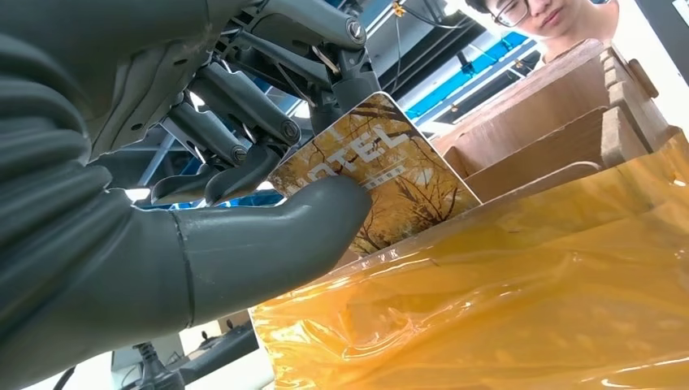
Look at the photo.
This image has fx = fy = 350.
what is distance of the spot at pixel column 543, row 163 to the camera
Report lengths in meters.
0.111 m
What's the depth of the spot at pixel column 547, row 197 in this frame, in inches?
3.2 in
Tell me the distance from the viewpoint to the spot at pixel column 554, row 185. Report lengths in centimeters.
8.0 cm
